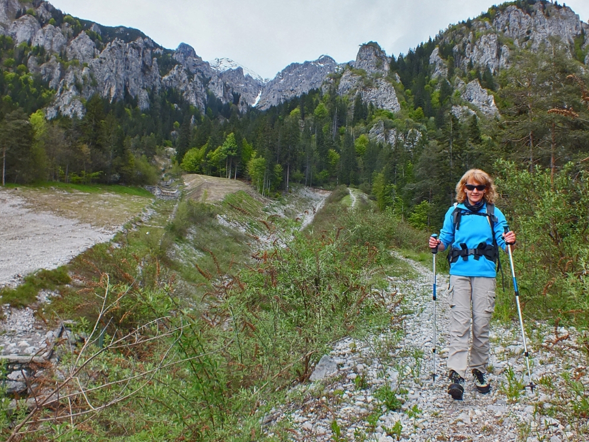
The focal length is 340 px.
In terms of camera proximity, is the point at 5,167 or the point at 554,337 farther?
the point at 5,167

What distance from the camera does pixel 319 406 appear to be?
4079 millimetres

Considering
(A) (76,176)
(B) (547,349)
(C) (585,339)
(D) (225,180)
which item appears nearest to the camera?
(C) (585,339)

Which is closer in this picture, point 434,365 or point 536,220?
point 434,365

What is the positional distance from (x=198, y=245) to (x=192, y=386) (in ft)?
57.4

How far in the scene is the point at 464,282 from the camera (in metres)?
4.40

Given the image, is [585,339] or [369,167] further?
[369,167]

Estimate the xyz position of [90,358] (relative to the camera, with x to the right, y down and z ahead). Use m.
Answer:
(-1.22, 0.82, 2.15)

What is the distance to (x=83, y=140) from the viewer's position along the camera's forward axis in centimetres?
5297

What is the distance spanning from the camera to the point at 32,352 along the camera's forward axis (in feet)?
36.4

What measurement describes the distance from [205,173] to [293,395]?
70966 mm

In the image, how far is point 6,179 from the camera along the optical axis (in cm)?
3914

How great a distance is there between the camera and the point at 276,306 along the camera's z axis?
14.7 ft

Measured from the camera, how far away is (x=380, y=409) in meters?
3.91

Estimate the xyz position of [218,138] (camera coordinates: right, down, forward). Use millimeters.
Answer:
(-16116, -17534, 74524)

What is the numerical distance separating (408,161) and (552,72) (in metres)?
38.9

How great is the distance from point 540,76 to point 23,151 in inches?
1871

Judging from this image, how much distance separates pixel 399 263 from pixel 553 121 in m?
9.45

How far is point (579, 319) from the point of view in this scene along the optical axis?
5.66m

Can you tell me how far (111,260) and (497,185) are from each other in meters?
11.5

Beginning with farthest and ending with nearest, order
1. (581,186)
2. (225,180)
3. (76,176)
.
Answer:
1. (225,180)
2. (76,176)
3. (581,186)

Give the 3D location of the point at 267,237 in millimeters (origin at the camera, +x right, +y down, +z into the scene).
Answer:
(-433, 266, 5690)

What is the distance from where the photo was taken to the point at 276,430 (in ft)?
11.4
